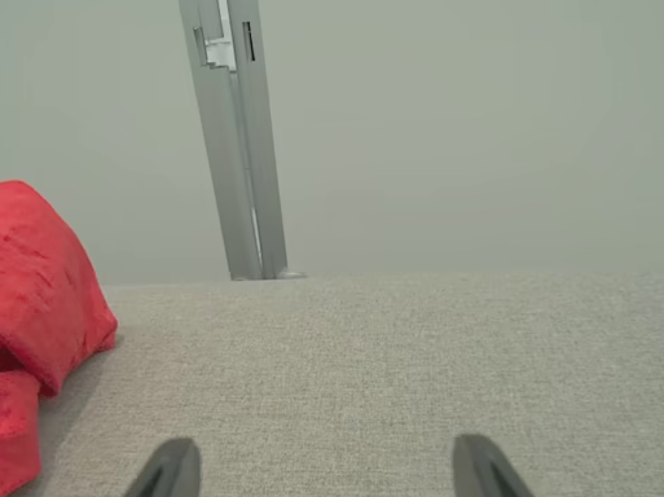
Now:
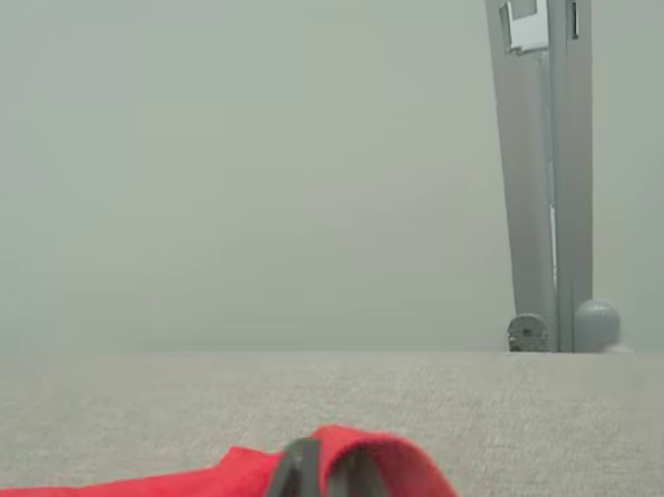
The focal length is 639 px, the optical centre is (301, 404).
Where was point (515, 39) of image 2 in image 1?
[209, 56]
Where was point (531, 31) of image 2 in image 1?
[221, 52]
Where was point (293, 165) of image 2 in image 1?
[28, 145]
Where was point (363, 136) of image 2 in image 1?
[90, 124]
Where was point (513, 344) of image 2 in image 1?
hidden
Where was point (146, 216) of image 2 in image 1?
out of view
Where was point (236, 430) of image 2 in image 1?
out of view
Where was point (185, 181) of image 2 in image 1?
out of view
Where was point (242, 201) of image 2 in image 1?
out of view
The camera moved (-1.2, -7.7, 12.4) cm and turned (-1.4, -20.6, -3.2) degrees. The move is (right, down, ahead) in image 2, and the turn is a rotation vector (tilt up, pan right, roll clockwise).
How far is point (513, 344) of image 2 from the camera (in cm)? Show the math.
Match in image 1: hidden, so can't triangulate
Depth ≈ 62.6 cm
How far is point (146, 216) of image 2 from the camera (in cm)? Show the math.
Match in image 1: out of view, so can't triangulate
Depth ≈ 71.4 cm
